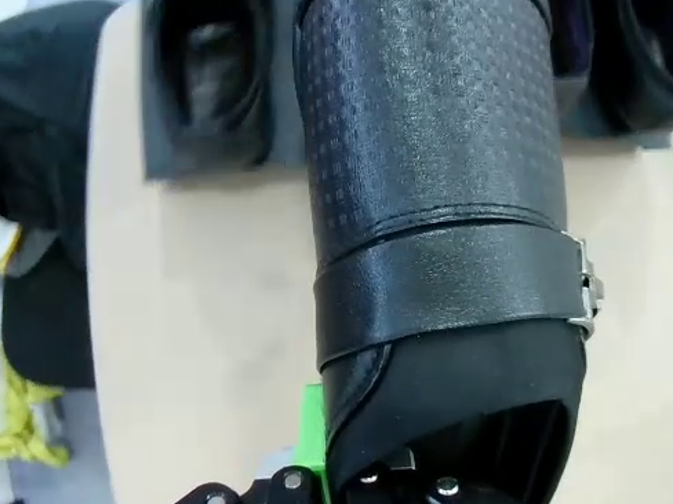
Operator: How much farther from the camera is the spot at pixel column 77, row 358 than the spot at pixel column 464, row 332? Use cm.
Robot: 79.7 centimetres
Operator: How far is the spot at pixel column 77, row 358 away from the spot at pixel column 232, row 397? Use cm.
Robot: 66.1 centimetres
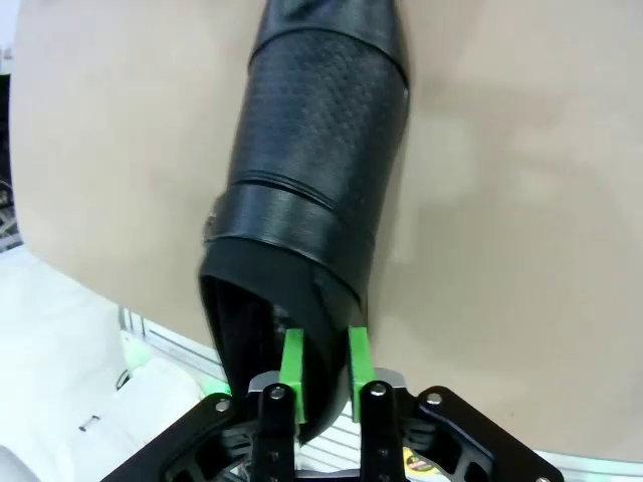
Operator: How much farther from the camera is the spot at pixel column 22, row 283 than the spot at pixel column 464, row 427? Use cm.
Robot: 103.6 centimetres
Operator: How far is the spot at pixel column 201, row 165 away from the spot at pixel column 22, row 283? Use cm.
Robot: 145.0 centimetres
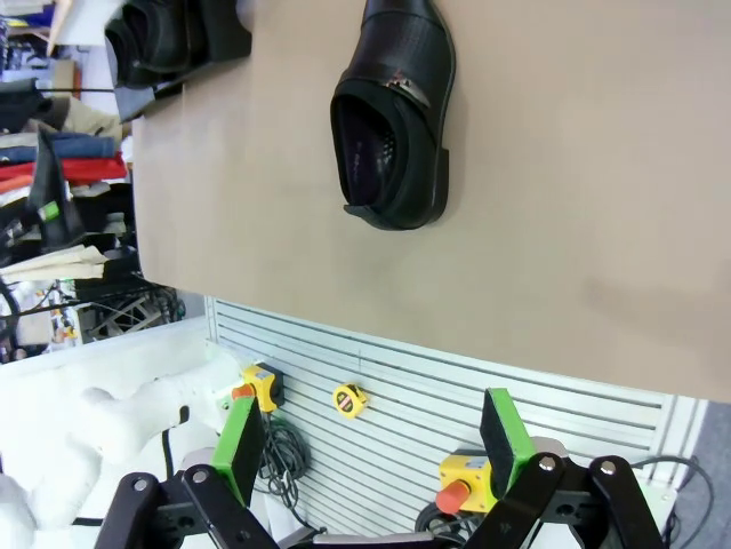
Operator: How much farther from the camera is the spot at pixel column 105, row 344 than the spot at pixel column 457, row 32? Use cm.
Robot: 138.9 centimetres
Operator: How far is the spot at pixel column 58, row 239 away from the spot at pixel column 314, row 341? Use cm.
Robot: 54.8 centimetres
